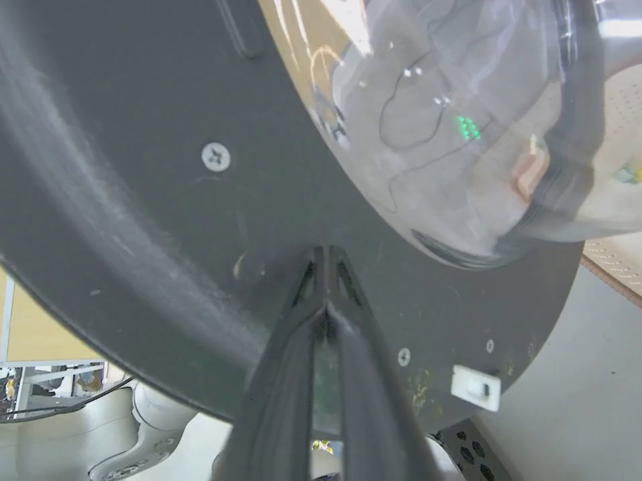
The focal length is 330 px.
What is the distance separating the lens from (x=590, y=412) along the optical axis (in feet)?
1.543

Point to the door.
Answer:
(127, 201)

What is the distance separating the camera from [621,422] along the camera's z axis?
440 millimetres

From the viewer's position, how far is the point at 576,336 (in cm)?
50.0

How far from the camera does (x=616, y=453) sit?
43.7 cm

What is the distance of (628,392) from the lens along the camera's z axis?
0.442 metres

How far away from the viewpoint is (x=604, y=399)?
18.14 inches

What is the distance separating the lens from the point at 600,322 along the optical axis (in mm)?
480

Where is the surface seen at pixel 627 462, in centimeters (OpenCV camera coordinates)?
(41.4, 30.1, 42.5)

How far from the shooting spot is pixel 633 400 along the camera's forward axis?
43.6 centimetres

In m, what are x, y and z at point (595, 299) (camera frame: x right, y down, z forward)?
(0.412, 0.089, 0.488)
